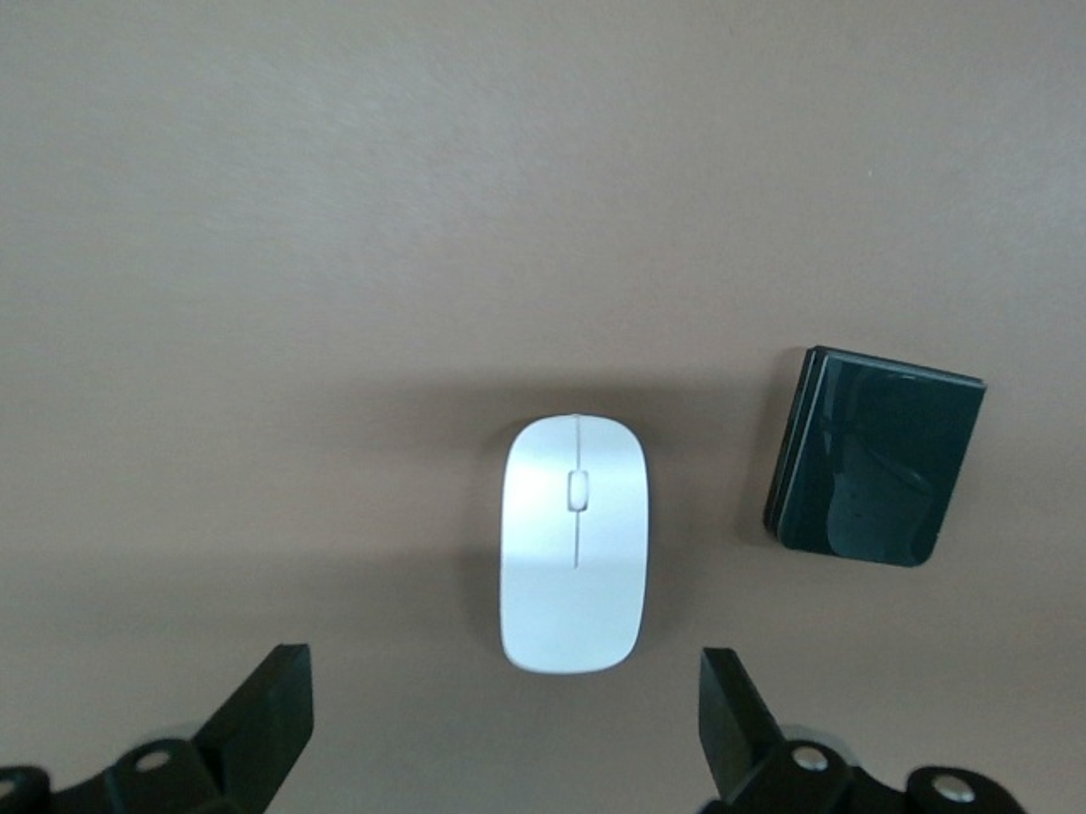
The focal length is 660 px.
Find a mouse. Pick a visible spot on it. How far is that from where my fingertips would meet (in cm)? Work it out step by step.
Where the fingertips would meet: pixel (507, 663), depth ≈ 16.4 cm
Mouse: pixel (574, 487), depth ≈ 25.4 cm
Forward = object depth − fingertip depth = 25.4 − 16.4 = 9.0 cm
Right of the fingertips ≈ 2.0 cm
Down from the fingertips ≈ -3.4 cm
Straight-line distance = √(forward² + right² + down²) = √(9.0² + 2.0² + (-3.4)²) = 9.8 cm
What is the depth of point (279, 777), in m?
0.134
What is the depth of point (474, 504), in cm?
27.4
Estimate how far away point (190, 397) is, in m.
0.254
